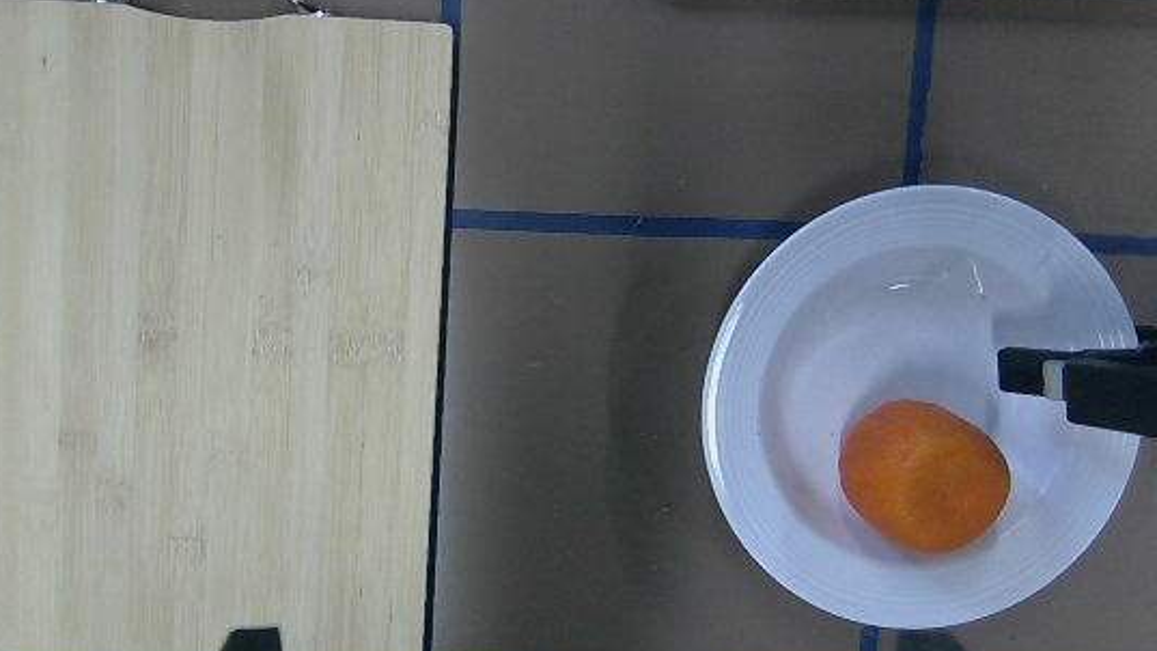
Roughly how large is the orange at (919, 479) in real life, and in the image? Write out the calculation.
Actual size ≈ 6.5 cm
Endpoints: (887, 535), (957, 416)
Size in pixels = √((957 - 887)² + (535 - 416)²) = 138 px
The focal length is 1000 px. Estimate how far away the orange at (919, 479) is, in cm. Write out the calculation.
Distance = focal length · actual size / size in pixels = 1000 · 6.5 / 138 = 47.1 cm
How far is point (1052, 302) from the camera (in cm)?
49.3
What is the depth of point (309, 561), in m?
0.517
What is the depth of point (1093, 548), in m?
0.539
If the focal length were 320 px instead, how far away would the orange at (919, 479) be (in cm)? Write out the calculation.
Distance = focal length · actual size / size in pixels = 320 · 6.5 / 138 = 15.1 cm
